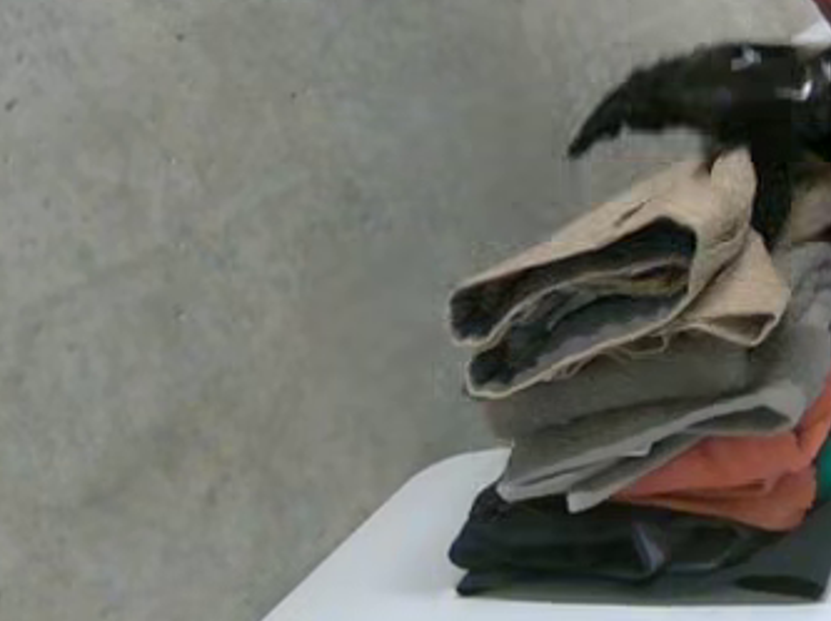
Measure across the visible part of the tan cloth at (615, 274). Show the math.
Actual size ~ 17.8 cm
Opposite edges: (474, 356), (751, 197)
Size in pixels = sqrt((751 - 474)**2 + (356 - 197)**2) = 319 px
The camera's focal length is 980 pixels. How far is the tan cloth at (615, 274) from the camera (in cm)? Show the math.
Distance from the camera = focal length * actual size / size in pixels = 980 * 17.8 / 319 = 54.7 cm
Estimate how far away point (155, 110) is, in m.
0.829
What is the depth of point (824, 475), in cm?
55.4
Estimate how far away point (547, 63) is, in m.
1.367
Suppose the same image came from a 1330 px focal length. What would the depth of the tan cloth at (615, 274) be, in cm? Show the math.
Distance from the camera = focal length * actual size / size in pixels = 1330 * 17.8 / 319 = 74.2 cm
